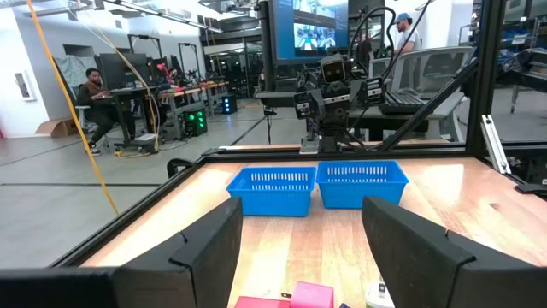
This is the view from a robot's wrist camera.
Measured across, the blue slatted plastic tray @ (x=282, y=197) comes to 139 millimetres.
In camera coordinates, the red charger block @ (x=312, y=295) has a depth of 282 millimetres.
